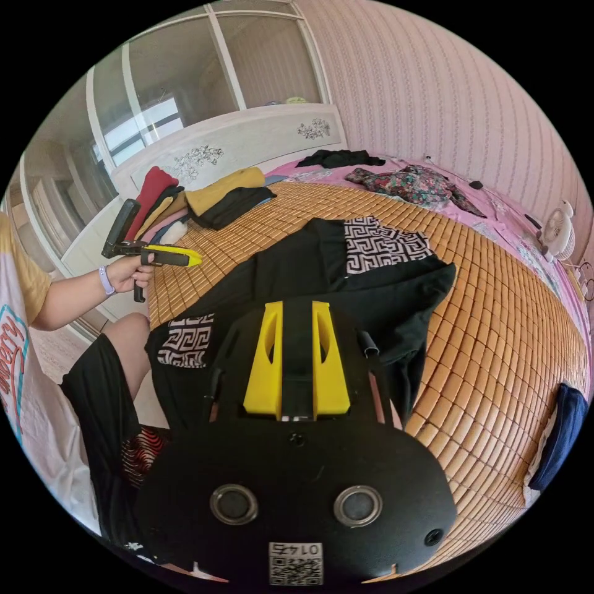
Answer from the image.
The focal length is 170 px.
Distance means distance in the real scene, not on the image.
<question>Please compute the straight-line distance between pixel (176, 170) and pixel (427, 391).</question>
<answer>Around 51.4 in.</answer>
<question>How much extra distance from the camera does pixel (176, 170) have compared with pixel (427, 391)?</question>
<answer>Pixel (176, 170) is farther by 19.1 in.</answer>
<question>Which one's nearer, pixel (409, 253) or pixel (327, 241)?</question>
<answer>Pixel (409, 253), by the look of it.</answer>
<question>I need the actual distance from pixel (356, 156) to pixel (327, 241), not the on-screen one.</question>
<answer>The distance is about 43.1 in.</answer>
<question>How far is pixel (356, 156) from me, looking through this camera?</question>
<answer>Pixel (356, 156) sits about 36.2 in away.</answer>
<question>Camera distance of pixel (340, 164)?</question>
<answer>The camera is 35.5 in from pixel (340, 164).</answer>
